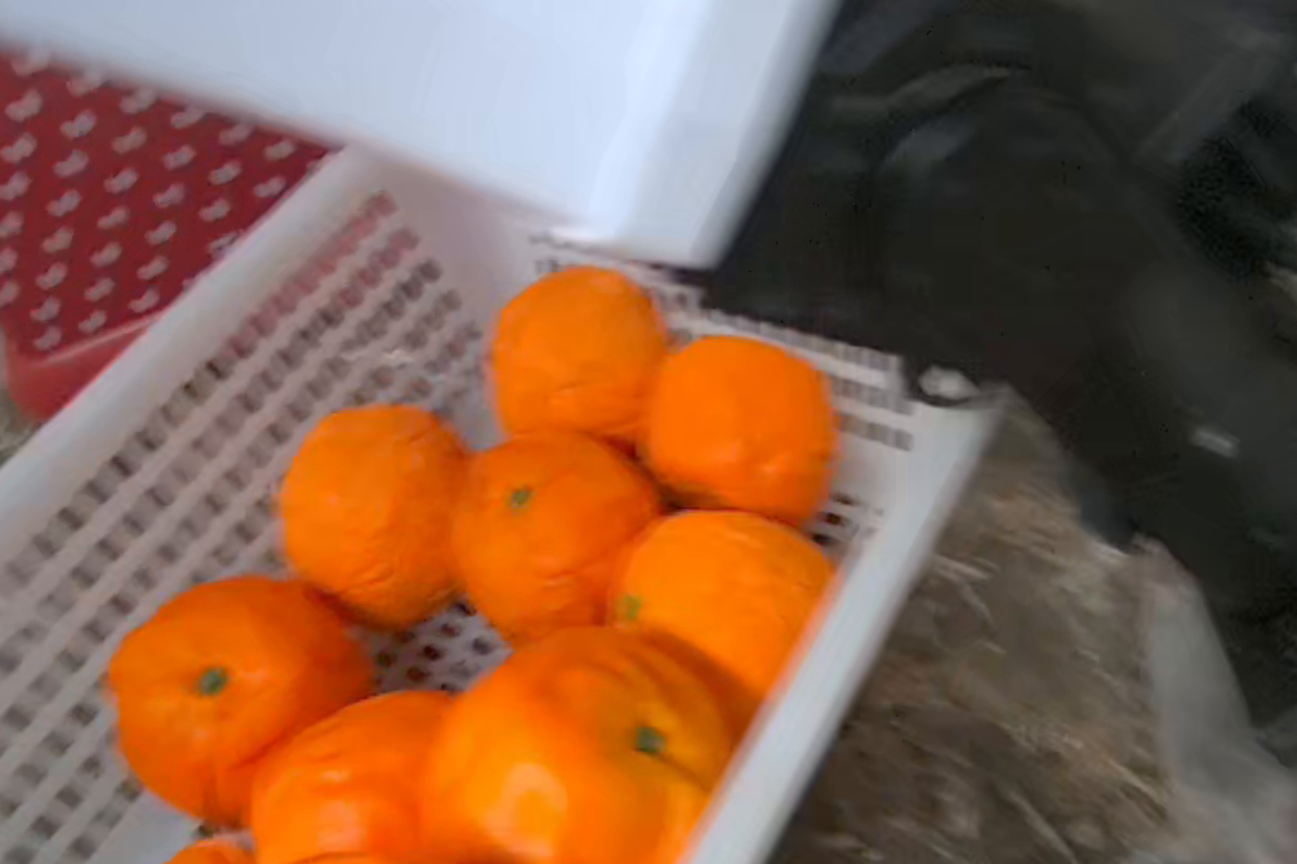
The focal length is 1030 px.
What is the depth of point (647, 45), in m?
0.127
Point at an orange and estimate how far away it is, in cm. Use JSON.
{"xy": [380, 466], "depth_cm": 33.5}
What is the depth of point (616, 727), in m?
0.235
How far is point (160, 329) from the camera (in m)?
0.334
